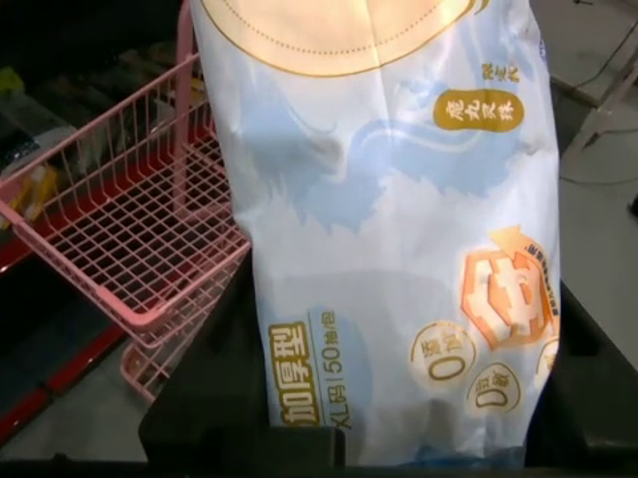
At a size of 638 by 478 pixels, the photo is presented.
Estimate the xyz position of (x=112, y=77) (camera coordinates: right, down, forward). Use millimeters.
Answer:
(-468, -367, 1025)

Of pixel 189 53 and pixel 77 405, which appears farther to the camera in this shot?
pixel 77 405

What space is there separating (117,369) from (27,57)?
29.88 inches

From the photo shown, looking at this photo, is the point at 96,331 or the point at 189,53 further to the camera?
the point at 96,331

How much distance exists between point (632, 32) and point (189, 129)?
290.6cm

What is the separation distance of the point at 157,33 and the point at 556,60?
2.060 metres

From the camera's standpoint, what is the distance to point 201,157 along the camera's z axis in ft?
3.174

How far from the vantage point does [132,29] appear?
1.053 m

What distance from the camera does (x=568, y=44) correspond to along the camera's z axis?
2.362 metres

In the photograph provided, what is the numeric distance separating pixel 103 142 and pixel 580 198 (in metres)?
1.708

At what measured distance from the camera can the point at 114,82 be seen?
3.348 feet

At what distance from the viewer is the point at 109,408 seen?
1.136 metres

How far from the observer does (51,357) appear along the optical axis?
3.642 feet

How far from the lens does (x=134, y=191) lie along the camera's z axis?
98.3 centimetres

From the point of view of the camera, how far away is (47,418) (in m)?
1.104

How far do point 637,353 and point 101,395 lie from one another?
5.322 ft

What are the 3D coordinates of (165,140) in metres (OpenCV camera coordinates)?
(-0.346, -0.224, 1.015)

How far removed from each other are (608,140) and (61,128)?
2.157 metres

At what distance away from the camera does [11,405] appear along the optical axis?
1.049m

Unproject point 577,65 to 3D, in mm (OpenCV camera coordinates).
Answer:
(1392, -937, 2261)
